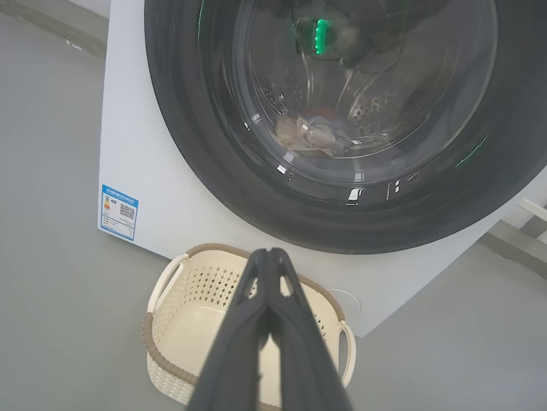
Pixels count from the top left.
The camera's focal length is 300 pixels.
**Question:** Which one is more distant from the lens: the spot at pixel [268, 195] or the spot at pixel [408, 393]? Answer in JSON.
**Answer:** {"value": "spot at pixel [408, 393]"}

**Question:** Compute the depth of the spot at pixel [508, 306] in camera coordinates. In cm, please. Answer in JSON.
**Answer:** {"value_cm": 105.0}

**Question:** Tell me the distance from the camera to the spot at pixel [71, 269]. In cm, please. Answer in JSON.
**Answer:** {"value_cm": 53.0}

